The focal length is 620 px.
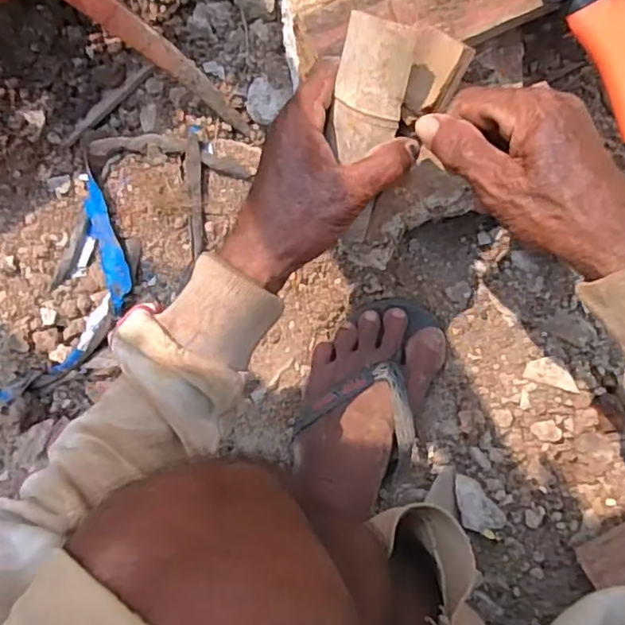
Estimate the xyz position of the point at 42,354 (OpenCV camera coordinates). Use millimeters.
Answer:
(-260, 40, 600)

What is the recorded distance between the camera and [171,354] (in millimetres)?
344

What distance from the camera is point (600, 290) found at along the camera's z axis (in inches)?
12.31

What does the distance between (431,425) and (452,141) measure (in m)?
0.30

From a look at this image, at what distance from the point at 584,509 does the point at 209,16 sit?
1.817 ft

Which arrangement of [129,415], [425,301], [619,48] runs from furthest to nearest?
[425,301]
[619,48]
[129,415]

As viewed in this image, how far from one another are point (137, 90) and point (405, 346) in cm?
33.7

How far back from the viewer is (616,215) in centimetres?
30.4

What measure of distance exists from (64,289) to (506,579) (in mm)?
494

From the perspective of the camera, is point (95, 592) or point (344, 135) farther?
point (344, 135)

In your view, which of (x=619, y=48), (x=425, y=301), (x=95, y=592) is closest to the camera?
(x=95, y=592)

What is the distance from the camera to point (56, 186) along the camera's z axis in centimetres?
57.6

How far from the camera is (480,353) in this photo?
1.796 ft

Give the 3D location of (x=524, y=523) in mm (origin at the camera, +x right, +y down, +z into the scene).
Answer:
(189, 188, 555)

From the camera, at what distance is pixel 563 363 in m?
0.54

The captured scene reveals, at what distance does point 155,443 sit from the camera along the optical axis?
0.35 m

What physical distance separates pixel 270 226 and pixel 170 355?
3.62 inches

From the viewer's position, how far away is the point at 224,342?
1.184 ft

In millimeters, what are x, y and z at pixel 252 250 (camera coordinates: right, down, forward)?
(-35, -36, 358)

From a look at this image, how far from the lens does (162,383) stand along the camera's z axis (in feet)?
1.14

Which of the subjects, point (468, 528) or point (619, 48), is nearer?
point (619, 48)

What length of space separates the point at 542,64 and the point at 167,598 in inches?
20.18

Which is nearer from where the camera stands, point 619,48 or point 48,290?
point 619,48
